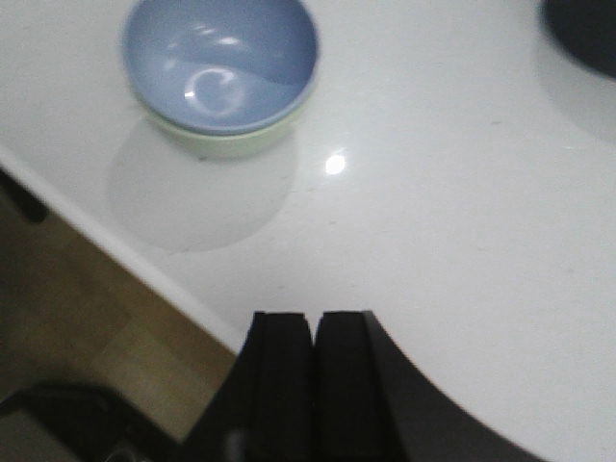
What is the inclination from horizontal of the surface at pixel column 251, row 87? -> Around 27°.
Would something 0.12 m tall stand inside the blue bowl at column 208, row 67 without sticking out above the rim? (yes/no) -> No.
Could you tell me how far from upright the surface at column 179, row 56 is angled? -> Around 28°.
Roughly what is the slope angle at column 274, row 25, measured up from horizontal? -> Around 65°.
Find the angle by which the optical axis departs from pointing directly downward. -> Around 25°.
